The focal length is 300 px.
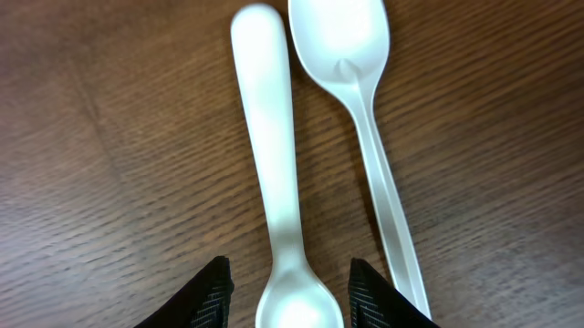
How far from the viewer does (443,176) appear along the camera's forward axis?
0.122 metres

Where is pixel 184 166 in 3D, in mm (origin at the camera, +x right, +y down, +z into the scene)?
(-44, 1, 124)

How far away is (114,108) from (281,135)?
74 millimetres

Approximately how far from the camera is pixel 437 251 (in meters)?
0.120

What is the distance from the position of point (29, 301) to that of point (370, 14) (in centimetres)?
18.2

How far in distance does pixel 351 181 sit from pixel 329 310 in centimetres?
5.1

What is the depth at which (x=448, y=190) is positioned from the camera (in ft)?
0.397

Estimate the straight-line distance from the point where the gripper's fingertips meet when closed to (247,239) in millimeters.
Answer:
32

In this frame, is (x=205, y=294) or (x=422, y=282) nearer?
(x=205, y=294)

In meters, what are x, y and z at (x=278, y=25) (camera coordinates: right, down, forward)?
(-0.004, -0.053, 0.115)

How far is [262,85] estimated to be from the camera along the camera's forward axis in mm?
111

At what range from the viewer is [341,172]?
12.2 cm

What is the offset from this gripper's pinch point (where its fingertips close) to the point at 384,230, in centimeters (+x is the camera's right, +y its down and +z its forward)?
(3.9, -0.7, 2.4)

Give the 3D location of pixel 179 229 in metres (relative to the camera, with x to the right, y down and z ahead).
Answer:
(-0.045, 0.027, 0.122)

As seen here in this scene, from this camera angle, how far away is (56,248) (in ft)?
0.403

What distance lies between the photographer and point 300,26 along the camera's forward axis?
11.5 cm

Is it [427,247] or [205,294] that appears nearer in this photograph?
[205,294]

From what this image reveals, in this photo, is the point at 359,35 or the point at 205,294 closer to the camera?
the point at 205,294

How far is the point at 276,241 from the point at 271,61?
69 millimetres

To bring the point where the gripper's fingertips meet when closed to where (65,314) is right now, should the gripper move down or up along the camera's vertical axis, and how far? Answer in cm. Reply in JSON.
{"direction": "down", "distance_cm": 2.8}

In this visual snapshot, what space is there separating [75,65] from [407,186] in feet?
0.495

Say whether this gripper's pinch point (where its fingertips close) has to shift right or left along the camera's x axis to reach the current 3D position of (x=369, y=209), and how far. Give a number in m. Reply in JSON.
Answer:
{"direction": "right", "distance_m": 0.033}

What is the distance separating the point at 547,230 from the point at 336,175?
89mm

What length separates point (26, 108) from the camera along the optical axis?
0.127 m

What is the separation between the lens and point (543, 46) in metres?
0.124
